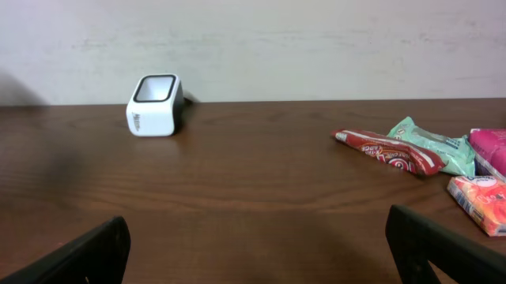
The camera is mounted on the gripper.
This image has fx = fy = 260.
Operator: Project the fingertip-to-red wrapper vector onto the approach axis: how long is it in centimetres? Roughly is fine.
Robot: About 26cm
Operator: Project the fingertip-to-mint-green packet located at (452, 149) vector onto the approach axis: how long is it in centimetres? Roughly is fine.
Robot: About 25cm
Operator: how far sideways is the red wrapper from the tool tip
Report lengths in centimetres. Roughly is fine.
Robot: Right 21cm
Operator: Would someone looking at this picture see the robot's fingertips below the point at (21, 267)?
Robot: No
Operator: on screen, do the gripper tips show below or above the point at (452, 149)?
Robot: Below
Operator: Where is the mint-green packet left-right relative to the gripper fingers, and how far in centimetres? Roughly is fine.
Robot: Right 28cm
